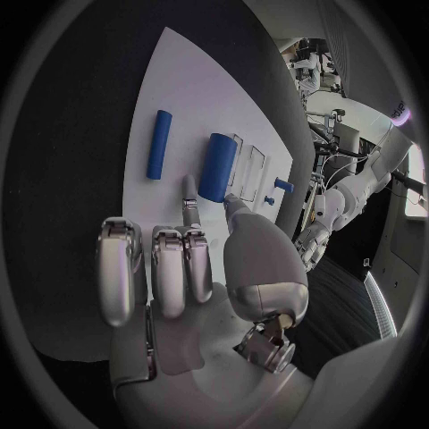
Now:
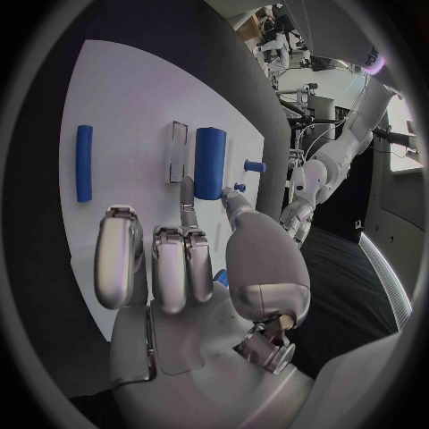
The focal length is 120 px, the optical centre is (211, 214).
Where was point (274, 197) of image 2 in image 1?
[292, 216]
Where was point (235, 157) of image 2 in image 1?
[269, 174]
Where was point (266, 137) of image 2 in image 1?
[294, 158]
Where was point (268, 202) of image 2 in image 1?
[286, 219]
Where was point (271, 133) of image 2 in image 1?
[298, 155]
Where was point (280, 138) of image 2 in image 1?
[305, 162]
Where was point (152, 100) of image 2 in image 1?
[216, 107]
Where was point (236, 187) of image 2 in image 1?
[266, 199]
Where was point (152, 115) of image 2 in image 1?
[214, 121]
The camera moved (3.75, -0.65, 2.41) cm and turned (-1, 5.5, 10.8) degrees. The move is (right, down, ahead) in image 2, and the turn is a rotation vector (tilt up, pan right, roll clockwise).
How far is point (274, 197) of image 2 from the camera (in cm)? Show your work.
In image 1: (292, 216)
Lens distortion: too large to triangulate
Estimated depth ≈ 47.3 cm
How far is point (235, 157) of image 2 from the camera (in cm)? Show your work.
In image 1: (269, 174)
Lens distortion: too large to triangulate
Estimated depth ≈ 20.7 cm
